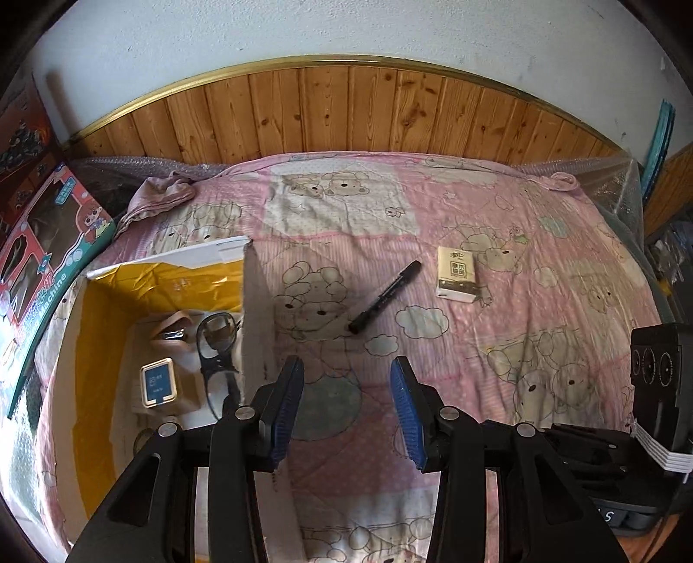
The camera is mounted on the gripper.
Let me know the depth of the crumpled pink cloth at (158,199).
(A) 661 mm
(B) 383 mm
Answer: B
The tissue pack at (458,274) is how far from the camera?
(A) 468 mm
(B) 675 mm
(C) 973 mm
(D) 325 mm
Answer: D
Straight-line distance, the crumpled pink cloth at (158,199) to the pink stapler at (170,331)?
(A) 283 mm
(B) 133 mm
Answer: A
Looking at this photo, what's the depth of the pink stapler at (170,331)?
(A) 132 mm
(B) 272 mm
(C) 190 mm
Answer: B
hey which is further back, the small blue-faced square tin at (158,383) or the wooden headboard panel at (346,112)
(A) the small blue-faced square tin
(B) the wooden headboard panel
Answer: B
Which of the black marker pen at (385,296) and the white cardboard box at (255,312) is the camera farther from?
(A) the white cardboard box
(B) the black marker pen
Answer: B
